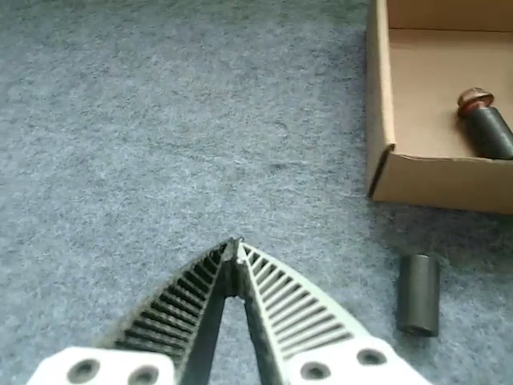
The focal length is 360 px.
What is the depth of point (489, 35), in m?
0.262
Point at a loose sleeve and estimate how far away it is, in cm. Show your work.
Pixel: (418, 293)
Edges: (417, 335), (419, 253)
Span in the image = sqrt((419 - 417)**2 + (335 - 253)**2) = 82 px
True span ~ 3.7 cm
Distance = focal length * true span / span in the image = 360 * 3.7 / 82 = 16.2 cm
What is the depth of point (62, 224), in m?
0.224
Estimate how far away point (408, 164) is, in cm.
16.9
